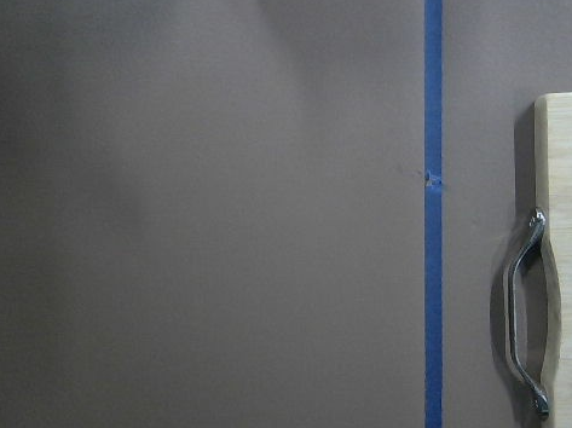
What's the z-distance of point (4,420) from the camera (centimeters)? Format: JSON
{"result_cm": 34.1}
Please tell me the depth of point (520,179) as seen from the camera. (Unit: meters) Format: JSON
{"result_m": 0.309}
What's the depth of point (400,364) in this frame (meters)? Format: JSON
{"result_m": 0.319}
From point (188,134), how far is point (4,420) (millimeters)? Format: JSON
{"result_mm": 200}
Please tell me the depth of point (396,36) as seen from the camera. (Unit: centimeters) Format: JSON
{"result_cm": 31.4}
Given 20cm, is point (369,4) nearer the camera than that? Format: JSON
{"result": false}
